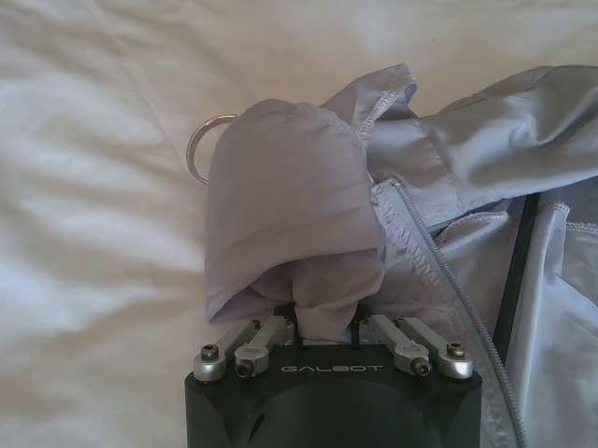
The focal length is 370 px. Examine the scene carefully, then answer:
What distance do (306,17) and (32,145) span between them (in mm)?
282

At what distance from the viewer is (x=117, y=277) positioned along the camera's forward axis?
21.5 cm

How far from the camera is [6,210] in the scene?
23.4cm

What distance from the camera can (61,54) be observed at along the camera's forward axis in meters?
0.32

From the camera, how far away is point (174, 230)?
0.762ft

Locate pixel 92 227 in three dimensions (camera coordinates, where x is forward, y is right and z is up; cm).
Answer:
(23.2, -13.2, 0.1)

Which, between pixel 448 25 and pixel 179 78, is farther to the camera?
pixel 448 25

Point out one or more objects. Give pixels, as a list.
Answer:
- clothes (290, 206)
- black bar (515, 272)

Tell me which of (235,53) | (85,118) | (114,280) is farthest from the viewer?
(235,53)

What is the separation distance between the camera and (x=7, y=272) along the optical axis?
0.21 meters

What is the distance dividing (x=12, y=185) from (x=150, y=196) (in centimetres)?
9.3

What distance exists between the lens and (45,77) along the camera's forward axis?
29.6 centimetres

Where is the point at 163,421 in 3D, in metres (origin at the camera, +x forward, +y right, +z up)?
(0.172, -0.065, -0.091)

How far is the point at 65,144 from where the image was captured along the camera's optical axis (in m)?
0.26

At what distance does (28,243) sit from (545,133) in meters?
0.34

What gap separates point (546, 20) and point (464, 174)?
1.019 feet

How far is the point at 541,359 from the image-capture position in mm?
194

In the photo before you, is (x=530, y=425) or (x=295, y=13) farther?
(x=295, y=13)
